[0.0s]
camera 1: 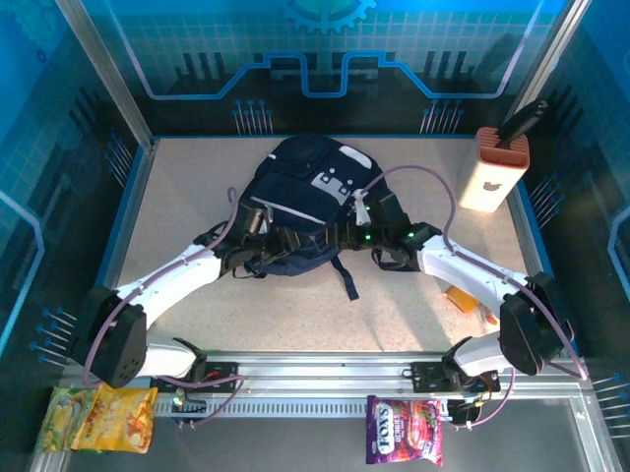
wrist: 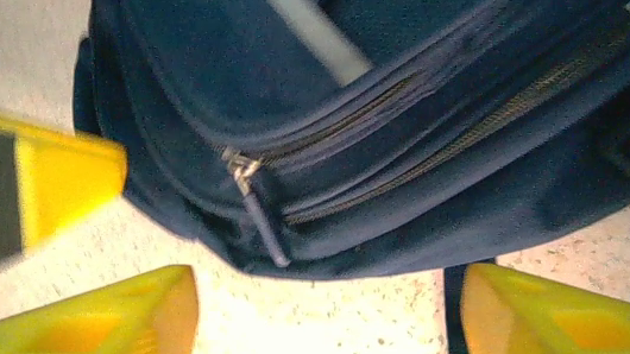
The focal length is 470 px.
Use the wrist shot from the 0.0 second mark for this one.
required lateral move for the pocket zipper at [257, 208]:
Left.
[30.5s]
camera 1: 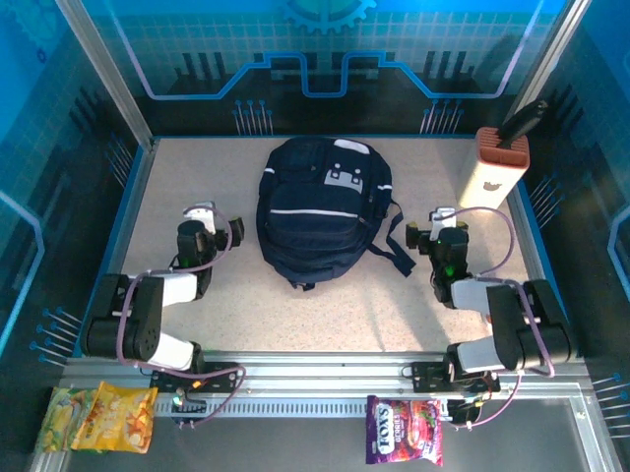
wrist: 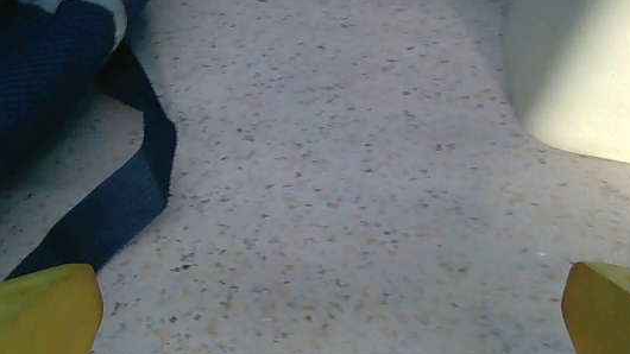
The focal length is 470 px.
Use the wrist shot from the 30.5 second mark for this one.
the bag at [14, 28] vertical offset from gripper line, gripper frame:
2.1 cm up.
